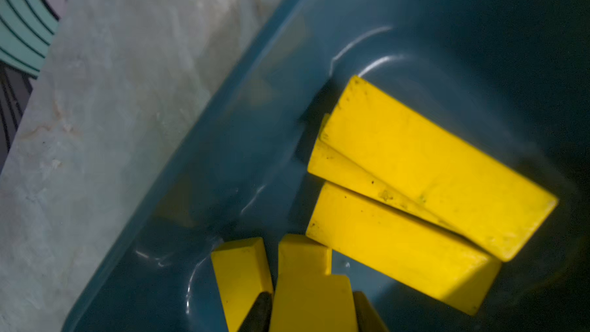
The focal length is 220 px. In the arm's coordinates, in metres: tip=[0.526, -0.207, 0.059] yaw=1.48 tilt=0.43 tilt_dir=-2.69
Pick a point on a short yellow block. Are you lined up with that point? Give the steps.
Short yellow block: at (430, 259)
Where the gripper would land: (321, 267)
Gap right in the picture ≈ 0.055 m
Gap up in the picture ≈ 0.008 m
Picture right, in the arm's axes = (cos(yaw), sin(yaw)) = (cos(1.48), sin(1.48)) = (0.091, 0.996)
Picture up, in the arm's axes = (-sin(yaw), cos(yaw)) = (-0.996, 0.091)
Move = gap right × picture right + gap up × picture up = 0.055 × (0.091, 0.996) + 0.008 × (-0.996, 0.091) = (-0.003, 0.056) m
New position = tip + move = (0.526, -0.207) + (-0.003, 0.056) = (0.523, -0.151) m
Distance to move = √((-0.003)² + 0.056²) = 0.056 m
Lined up (within 0.02 m)? 0.056 ≥ 0.02, so no
